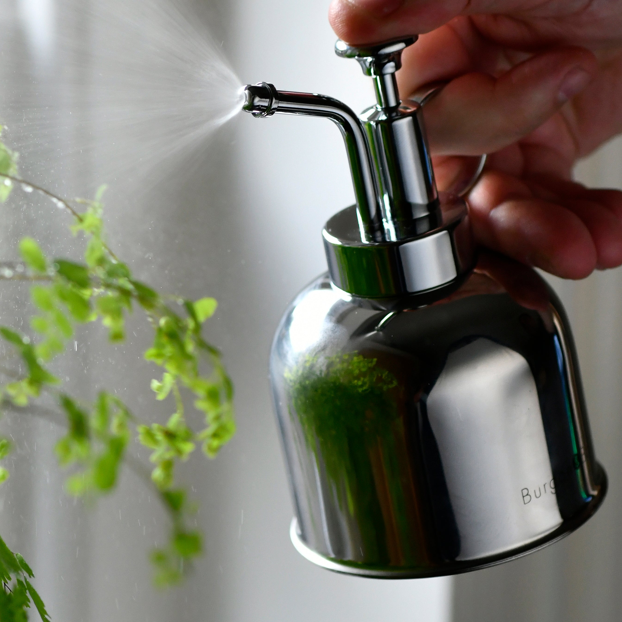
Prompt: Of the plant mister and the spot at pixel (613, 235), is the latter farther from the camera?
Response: Yes.

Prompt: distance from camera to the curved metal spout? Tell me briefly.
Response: Estimated at 37.8 centimeters.

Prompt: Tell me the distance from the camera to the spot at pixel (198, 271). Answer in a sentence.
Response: It's about 50.3 centimeters away.

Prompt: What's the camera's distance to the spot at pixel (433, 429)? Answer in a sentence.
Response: It's roughly 36.1 centimeters from the lens.

